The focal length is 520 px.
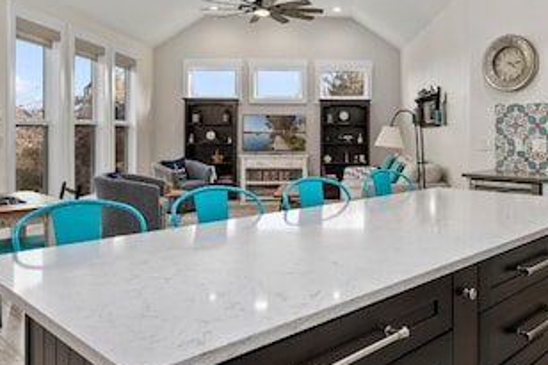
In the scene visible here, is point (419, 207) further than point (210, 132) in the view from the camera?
No

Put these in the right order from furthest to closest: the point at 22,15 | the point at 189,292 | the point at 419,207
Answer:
the point at 22,15, the point at 419,207, the point at 189,292

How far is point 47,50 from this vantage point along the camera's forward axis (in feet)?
19.5

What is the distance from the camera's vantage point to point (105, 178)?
468cm

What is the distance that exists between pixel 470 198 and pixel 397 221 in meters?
0.83

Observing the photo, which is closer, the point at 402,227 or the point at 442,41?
the point at 402,227

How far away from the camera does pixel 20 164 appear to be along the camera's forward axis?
222 inches

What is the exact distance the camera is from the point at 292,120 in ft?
27.8

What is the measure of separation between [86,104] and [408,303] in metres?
6.32

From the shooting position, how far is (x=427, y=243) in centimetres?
160

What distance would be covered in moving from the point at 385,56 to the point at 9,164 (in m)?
5.56

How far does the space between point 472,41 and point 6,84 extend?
4.30 metres

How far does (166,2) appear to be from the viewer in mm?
7029

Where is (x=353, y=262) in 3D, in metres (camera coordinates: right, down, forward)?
(0.22, 0.21, 1.41)

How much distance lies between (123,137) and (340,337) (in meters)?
7.43

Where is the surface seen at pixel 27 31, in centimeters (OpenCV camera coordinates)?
(-238, -152, 548)

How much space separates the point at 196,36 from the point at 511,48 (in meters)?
5.52

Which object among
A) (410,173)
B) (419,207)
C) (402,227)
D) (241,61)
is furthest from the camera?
(241,61)

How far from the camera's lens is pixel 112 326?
3.40ft

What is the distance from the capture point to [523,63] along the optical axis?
4219mm

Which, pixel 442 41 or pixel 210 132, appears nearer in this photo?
pixel 442 41

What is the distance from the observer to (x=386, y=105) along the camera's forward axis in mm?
8252

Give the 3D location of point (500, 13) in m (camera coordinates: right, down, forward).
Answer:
(2.09, -1.56, 4.38)
